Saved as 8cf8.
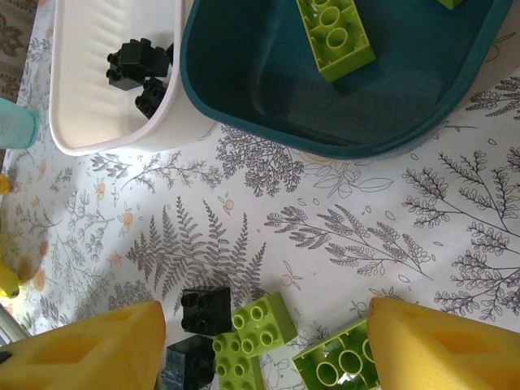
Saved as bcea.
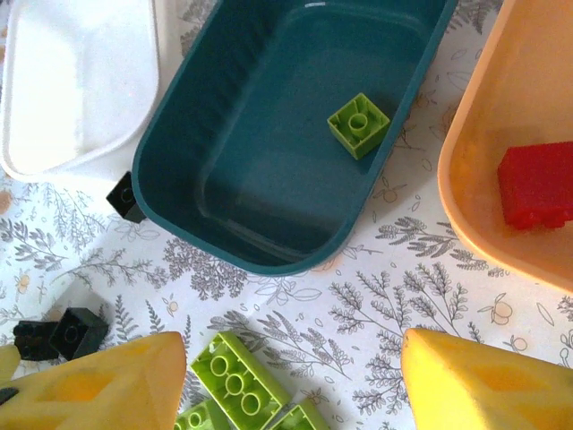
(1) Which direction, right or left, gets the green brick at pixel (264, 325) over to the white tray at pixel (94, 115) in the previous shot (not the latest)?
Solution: left
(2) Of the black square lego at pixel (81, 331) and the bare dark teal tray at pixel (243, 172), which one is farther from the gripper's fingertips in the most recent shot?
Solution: black square lego
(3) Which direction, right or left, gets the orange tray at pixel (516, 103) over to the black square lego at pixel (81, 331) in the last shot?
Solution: left
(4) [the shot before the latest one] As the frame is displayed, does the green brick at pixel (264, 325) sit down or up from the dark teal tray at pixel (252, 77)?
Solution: down
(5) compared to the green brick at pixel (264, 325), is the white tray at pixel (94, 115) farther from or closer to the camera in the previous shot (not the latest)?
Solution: farther
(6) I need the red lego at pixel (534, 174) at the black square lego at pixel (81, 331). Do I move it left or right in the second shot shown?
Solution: left
